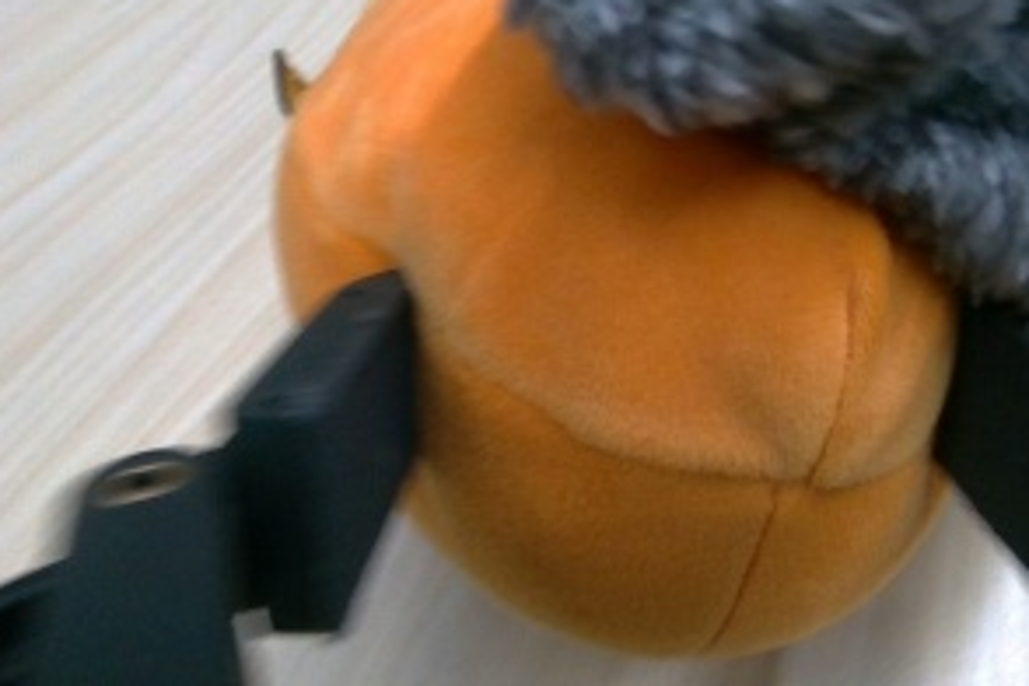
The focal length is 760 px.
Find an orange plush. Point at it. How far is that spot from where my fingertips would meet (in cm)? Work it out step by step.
Where the fingertips would meet: at (670, 316), depth ≈ 11.4 cm
Orange plush: at (691, 327), depth ≈ 7.3 cm
Ahead = object depth - fingertip depth = 7.3 - 11.4 = -4.1 cm
Right of the fingertips ≈ -0.1 cm
Down from the fingertips ≈ -0.2 cm
Distance = sqrt(ahead^2 + right^2 + down^2) = sqrt((-4.1)^2 + (-0.1)^2 + (-0.2)^2) = 4.1 cm
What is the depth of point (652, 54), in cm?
6.4
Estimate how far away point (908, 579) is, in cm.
15.3
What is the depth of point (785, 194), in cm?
7.3
